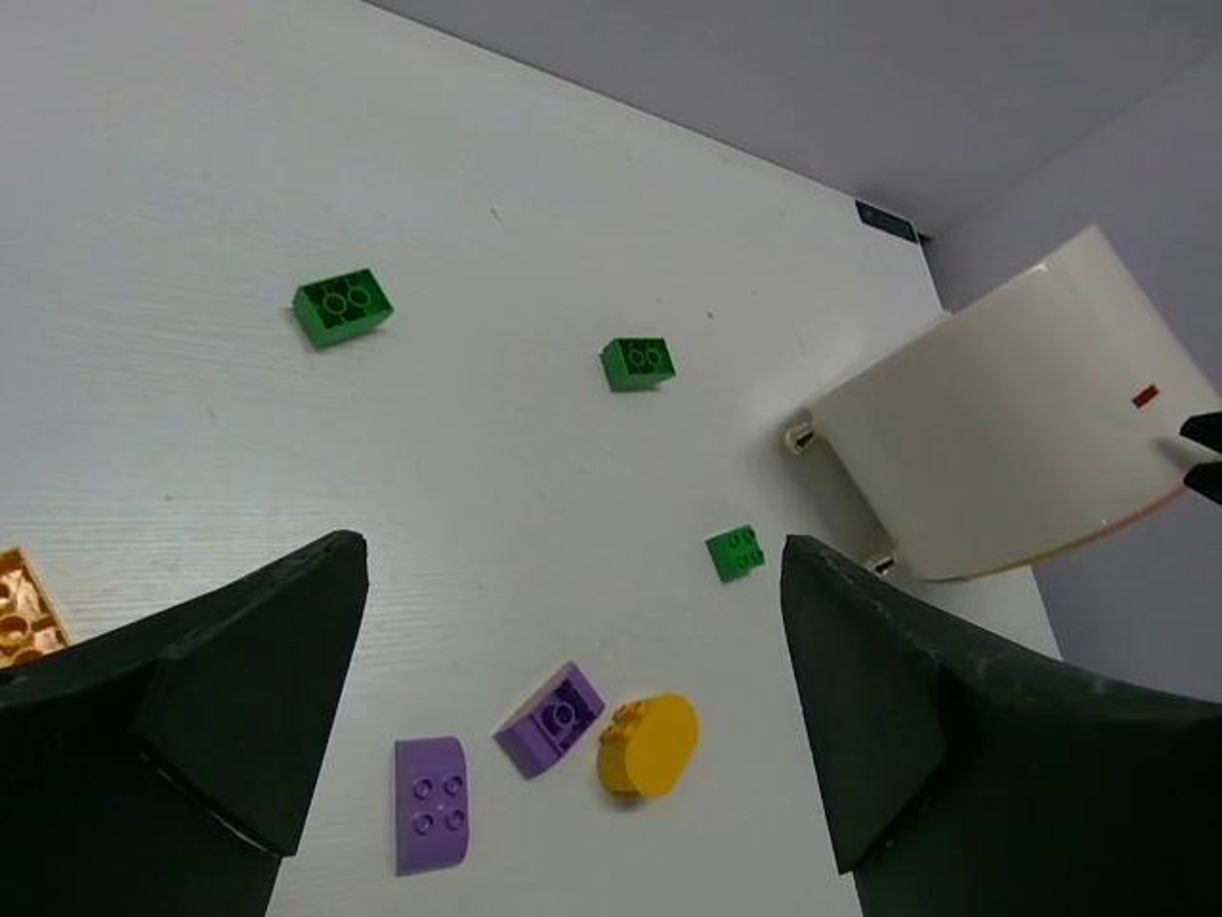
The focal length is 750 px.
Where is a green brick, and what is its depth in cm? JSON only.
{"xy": [340, 306], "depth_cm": 44.1}
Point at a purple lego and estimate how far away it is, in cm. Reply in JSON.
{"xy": [558, 715], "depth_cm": 43.1}
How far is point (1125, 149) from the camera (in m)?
0.791
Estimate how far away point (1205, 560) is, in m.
0.705
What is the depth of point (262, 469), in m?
0.403
